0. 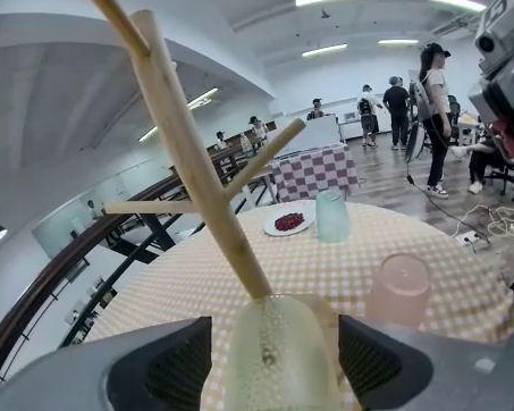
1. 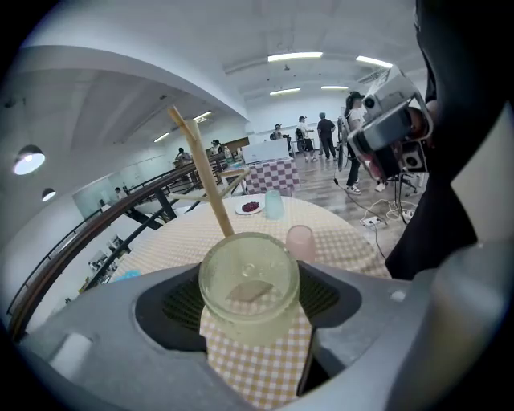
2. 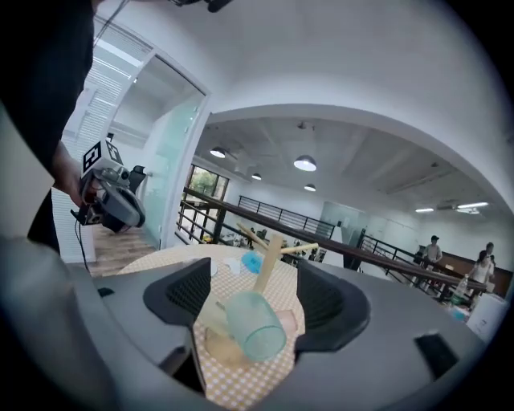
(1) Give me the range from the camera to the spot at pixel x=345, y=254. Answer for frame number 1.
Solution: Approximately 25.9 cm.
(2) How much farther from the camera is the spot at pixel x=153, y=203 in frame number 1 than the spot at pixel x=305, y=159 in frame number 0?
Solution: 291.2 cm.
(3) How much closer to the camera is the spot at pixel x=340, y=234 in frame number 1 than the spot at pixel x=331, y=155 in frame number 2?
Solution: 371.4 cm.
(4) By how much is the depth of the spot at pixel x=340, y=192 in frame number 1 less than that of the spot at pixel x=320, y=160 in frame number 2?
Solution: 276.3 cm.
